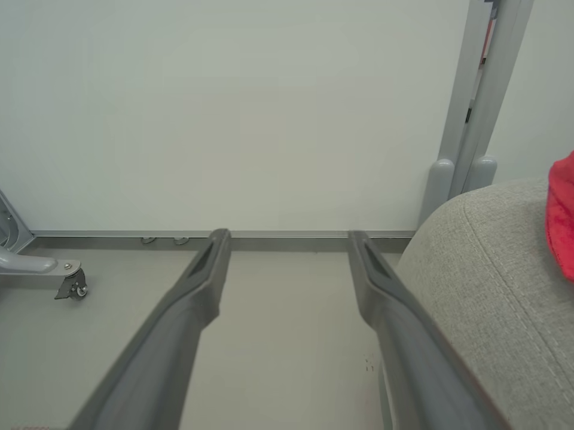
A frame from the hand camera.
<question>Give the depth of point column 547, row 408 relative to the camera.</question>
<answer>13.4 cm</answer>
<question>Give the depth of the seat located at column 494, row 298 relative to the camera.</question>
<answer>18.3 cm</answer>
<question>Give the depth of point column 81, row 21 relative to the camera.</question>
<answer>42.2 cm</answer>
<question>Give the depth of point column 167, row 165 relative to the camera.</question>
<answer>55.9 cm</answer>
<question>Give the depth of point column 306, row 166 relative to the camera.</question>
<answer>53.4 cm</answer>
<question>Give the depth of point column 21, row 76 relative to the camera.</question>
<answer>47.8 cm</answer>
